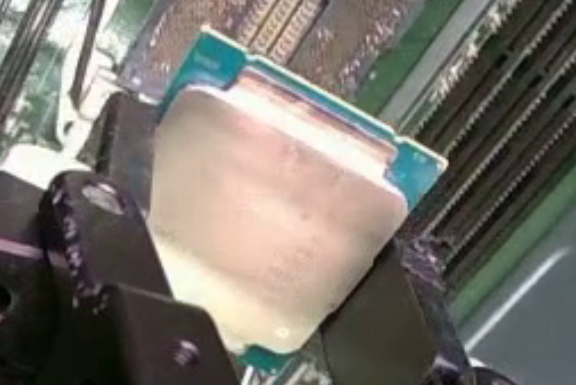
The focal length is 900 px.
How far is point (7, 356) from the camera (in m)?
0.106
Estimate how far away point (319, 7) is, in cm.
19.7
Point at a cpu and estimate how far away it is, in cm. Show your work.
Pixel: (274, 208)
Edges: (153, 142), (366, 270)
Apparent size = √((366 - 153)² + (270 - 142)²) = 249 px
Real size ≈ 4.2 cm
Distance from the camera = focal length · real size / apparent size = 900 · 4.2 / 249 = 15.2 cm
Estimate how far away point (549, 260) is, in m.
0.230
